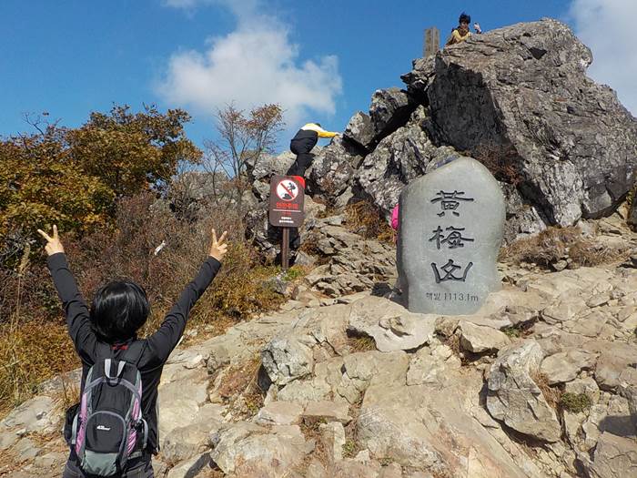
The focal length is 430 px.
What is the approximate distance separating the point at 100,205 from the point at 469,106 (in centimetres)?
970

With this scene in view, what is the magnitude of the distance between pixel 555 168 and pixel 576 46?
495 centimetres

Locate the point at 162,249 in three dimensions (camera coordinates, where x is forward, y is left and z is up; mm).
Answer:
(8742, 3143, -202)

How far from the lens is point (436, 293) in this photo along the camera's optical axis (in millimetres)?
5398

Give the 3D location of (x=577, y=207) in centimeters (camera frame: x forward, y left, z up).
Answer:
(977, -583, 72)

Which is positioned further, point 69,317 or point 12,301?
point 12,301

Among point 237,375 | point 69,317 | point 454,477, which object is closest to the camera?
point 69,317

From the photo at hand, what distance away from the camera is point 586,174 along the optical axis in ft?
32.7

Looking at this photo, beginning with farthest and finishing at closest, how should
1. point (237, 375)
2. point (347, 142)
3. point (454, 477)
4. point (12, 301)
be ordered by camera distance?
point (347, 142) → point (12, 301) → point (237, 375) → point (454, 477)

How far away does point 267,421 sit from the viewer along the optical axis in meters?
4.04

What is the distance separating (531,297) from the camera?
561 cm

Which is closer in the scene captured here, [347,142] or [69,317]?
[69,317]

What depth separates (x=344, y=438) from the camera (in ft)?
12.3

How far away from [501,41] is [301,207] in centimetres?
733

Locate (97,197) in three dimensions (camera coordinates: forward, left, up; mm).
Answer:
(10211, 5190, 985)

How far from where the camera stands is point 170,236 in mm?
9156

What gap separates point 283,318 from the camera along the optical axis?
7809mm

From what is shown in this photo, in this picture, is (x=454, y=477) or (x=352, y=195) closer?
(x=454, y=477)

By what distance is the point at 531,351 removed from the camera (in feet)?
13.6

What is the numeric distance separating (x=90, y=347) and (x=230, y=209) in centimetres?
987

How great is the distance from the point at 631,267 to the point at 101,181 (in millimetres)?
11289

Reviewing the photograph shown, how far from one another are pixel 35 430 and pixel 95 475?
13.2ft

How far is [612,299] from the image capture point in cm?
548
